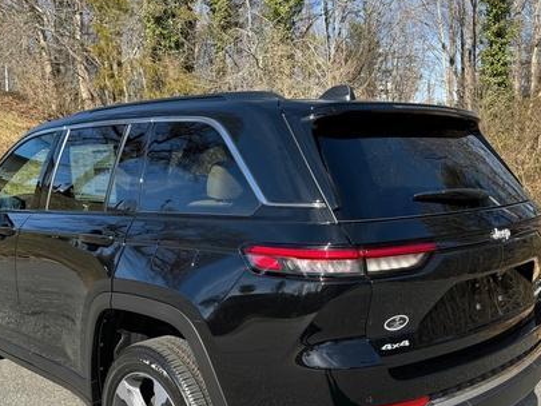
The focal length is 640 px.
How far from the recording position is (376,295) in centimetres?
222

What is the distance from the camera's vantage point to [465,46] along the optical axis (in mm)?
28995

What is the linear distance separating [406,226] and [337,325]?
468mm

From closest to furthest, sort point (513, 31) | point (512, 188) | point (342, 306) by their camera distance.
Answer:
point (342, 306) < point (512, 188) < point (513, 31)

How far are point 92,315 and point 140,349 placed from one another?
1.34ft

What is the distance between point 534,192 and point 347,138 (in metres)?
7.08

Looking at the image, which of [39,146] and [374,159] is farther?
[39,146]

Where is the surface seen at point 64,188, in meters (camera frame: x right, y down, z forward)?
(-1.13, -0.08, 3.51)

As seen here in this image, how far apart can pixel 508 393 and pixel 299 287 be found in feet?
3.89

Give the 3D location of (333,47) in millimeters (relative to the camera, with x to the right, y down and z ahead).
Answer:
(1634, -4038, 16873)

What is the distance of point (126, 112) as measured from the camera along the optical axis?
3293 mm

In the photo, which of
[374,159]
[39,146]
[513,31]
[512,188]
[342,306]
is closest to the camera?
[342,306]

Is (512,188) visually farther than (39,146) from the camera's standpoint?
No

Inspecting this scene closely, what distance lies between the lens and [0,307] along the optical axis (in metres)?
3.87

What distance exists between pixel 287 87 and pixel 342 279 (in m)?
12.4

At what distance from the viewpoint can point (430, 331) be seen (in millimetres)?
2395

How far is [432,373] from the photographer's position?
239cm

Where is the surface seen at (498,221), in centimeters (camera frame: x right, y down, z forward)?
(99, 8, 277)

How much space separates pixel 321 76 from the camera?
14097 millimetres

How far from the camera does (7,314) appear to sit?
3800 millimetres

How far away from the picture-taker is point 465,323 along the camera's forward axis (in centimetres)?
254

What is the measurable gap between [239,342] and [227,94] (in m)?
1.20

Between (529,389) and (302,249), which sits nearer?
(302,249)
